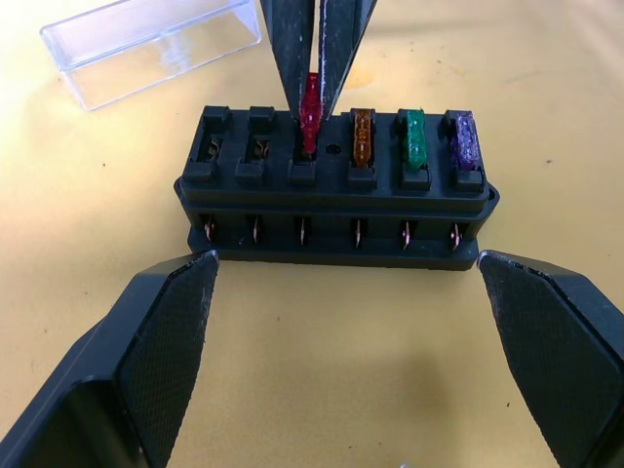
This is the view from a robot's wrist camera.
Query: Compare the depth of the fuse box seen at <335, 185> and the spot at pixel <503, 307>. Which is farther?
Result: fuse box seen at <335, 185>
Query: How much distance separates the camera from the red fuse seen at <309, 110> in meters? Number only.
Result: 0.108
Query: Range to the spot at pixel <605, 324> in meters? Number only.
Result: 0.063
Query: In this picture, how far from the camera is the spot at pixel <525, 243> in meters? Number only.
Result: 0.135
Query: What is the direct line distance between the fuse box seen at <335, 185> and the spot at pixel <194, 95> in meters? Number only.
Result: 0.103
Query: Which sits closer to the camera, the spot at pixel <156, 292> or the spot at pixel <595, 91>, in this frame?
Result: spot at pixel <156, 292>
